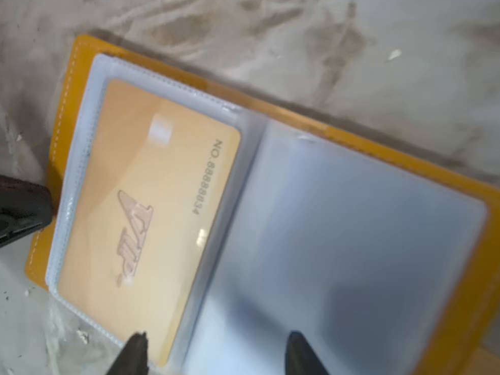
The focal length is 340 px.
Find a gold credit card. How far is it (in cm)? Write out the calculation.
Pixel: (161, 159)
Edge pixels: (102, 326), (177, 103)
Size in the image = sqrt((177 - 102)^2 + (326 - 103)^2) = 235 px
Real size ≈ 8.5 cm
Depth = focal length * real size / size in the image = 340 * 8.5 / 235 = 12.3 cm
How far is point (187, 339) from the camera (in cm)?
12.2
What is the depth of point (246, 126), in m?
0.110
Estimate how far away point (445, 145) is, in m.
0.098
